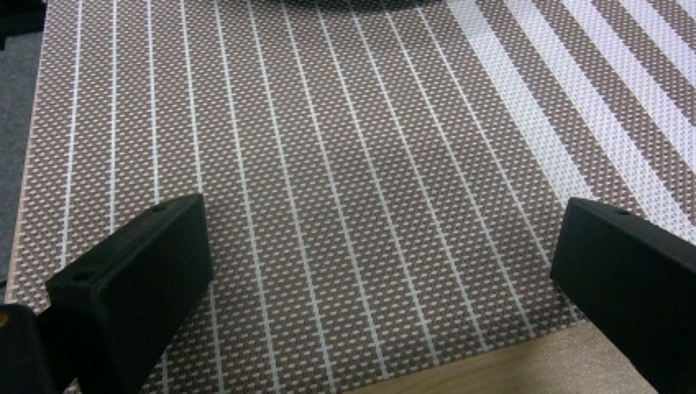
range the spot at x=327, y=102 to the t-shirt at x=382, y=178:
not in frame
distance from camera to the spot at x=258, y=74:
12.6 cm
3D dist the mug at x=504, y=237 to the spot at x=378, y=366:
no mug in this image
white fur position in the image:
not visible
